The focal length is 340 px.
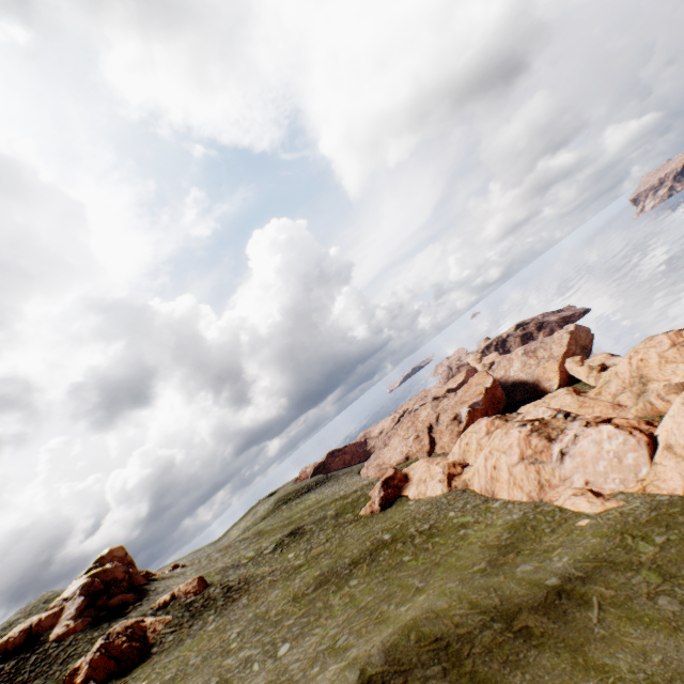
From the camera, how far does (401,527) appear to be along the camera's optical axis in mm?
36906

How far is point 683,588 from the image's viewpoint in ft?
47.2

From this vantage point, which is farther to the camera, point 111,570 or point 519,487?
point 111,570

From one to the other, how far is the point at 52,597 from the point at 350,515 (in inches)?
1464

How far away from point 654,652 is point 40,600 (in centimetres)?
5720

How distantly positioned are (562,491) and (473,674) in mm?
20317

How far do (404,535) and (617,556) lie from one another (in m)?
20.3

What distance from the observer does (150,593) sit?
40.5 metres

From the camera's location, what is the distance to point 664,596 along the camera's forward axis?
46.8 ft

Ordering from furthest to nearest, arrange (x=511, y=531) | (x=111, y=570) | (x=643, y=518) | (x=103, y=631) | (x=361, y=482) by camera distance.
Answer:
(x=361, y=482) > (x=111, y=570) > (x=103, y=631) > (x=511, y=531) > (x=643, y=518)

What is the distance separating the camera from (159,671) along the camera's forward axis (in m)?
28.0

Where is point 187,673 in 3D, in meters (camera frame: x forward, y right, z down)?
(25.62, -11.57, 24.86)

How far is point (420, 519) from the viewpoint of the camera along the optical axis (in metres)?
36.8

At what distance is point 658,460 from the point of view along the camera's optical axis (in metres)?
24.6

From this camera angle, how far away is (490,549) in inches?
967

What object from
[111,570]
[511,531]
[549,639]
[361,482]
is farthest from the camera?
[361,482]

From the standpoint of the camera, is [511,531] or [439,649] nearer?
[439,649]

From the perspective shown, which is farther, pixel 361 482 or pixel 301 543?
pixel 361 482

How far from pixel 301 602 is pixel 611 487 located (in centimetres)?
2710

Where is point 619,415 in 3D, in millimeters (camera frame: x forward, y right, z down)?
(41969, 34034, 8984)

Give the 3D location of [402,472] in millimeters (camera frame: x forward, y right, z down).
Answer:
(62250, 10991, 23830)

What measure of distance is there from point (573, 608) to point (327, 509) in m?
49.4

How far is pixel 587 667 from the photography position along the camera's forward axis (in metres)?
12.4
